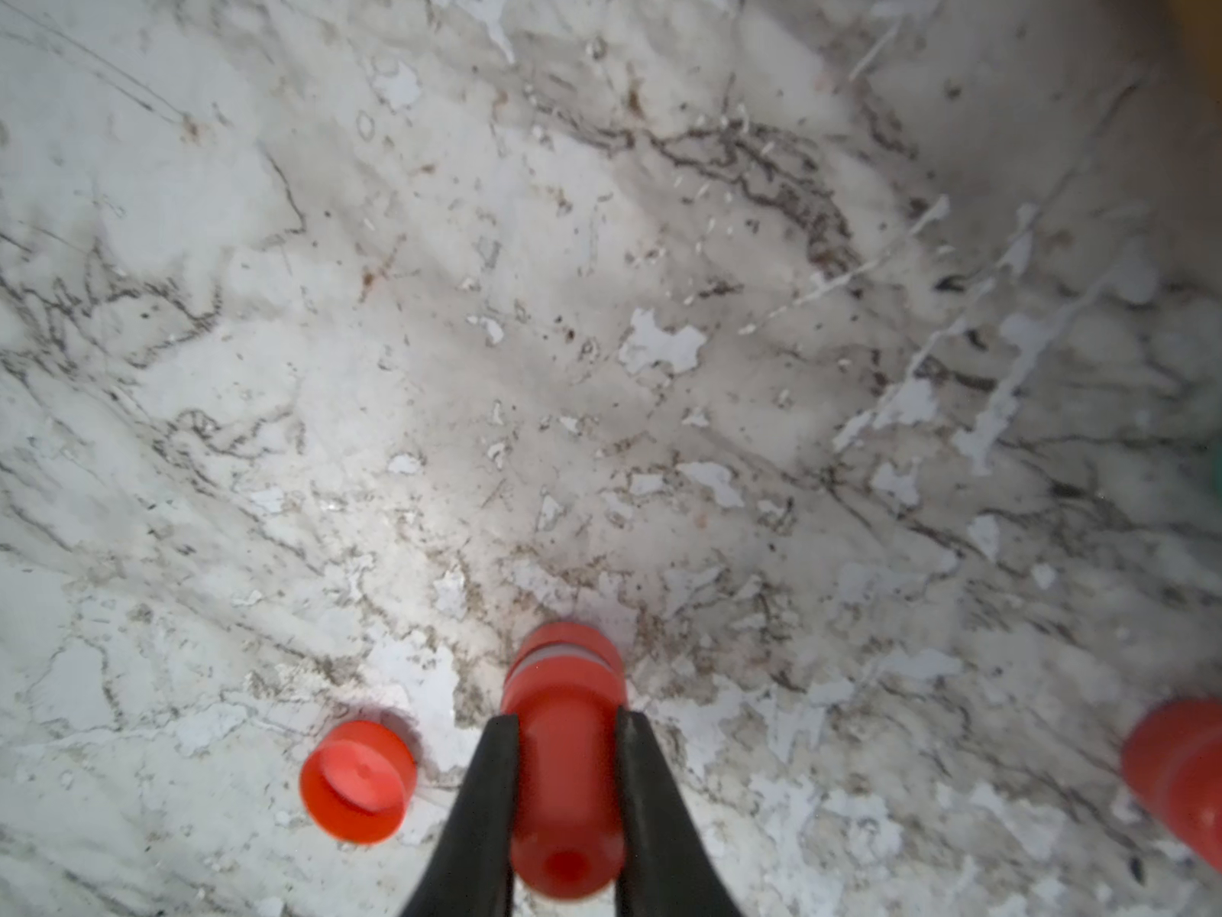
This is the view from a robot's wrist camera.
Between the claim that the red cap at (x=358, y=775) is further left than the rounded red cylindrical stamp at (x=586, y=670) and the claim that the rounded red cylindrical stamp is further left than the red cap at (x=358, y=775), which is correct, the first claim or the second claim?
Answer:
The first claim
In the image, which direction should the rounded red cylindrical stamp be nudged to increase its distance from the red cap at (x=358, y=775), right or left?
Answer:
Right
